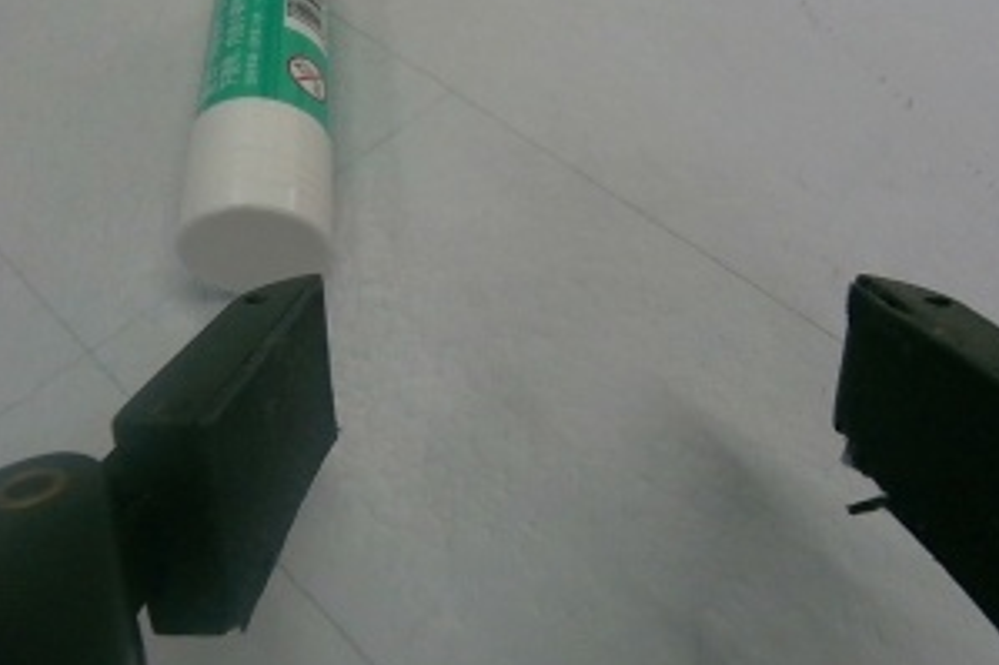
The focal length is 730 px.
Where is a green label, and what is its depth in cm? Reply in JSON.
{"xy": [268, 61], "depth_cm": 13.5}
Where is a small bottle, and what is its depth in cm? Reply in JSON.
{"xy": [252, 235], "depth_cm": 11.9}
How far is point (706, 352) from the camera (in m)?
0.133
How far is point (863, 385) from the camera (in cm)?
9.0
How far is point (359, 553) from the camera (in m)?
0.111
